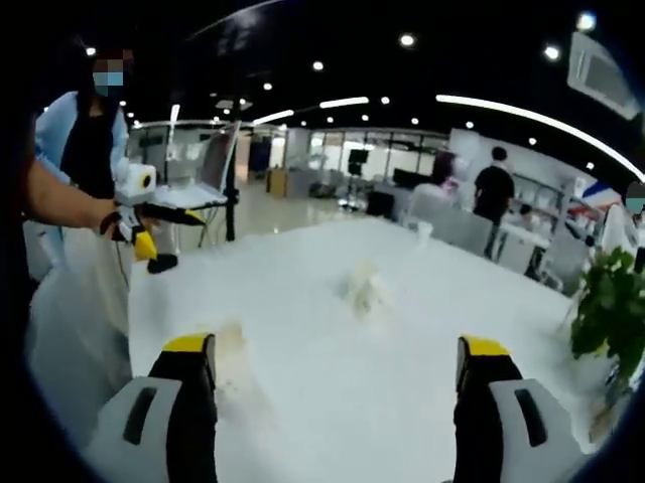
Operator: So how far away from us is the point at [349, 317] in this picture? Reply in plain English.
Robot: Along the camera's viewing axis, the point at [349, 317] is 40.5 cm out.
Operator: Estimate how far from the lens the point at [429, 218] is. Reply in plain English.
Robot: The camera depth at the point at [429, 218] is 127.2 cm.
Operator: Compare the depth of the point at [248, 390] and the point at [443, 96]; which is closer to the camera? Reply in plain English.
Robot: Weighing the point at [248, 390] against the point at [443, 96] for camera distance, the nearer is the point at [248, 390].
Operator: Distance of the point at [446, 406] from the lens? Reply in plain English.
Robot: The point at [446, 406] is at a depth of 21.2 cm.
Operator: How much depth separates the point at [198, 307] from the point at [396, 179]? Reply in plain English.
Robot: Taking the point at [198, 307] as the reference, the point at [396, 179] is farther away by 464.1 cm.
